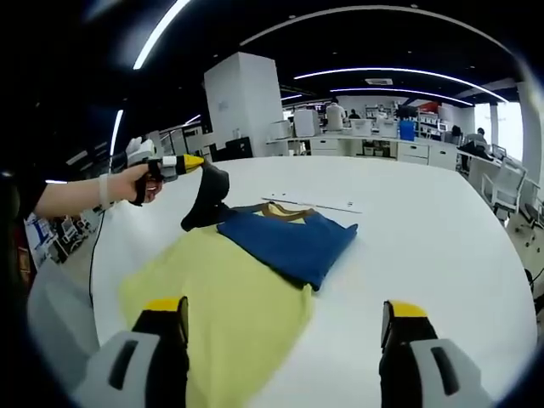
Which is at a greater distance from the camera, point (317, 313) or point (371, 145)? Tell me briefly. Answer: That would be point (371, 145).
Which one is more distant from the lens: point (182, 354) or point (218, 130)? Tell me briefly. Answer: Point (218, 130), I'd say.
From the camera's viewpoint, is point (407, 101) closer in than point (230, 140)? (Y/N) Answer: N.
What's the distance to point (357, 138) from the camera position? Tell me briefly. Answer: Depth: 6.2 ft.
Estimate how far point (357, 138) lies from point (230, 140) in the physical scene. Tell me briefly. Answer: I'd say 7.0 ft.
